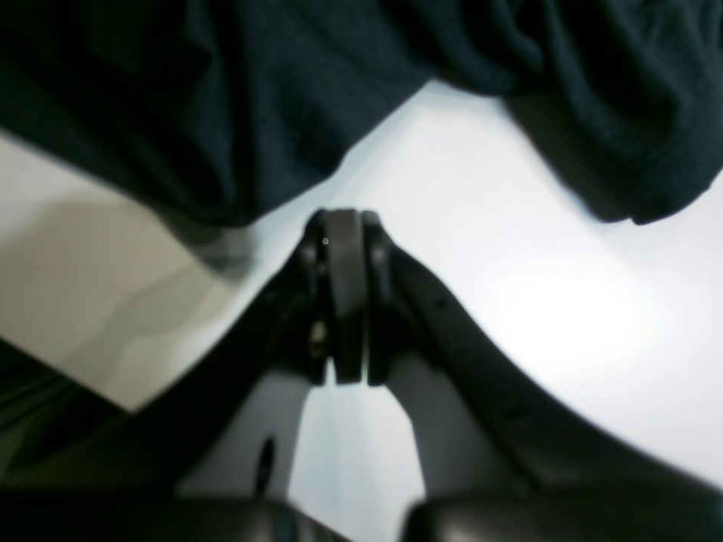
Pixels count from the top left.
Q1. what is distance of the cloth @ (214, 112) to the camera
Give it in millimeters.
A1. 130 mm

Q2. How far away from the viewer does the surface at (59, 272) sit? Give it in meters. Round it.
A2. 0.13 m

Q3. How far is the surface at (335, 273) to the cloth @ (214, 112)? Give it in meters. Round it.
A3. 0.07 m

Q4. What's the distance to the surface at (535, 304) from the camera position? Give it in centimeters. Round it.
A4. 17 cm

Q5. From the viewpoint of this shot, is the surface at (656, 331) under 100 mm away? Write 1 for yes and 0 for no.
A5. 0

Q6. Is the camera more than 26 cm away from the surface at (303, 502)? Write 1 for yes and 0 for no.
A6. 0

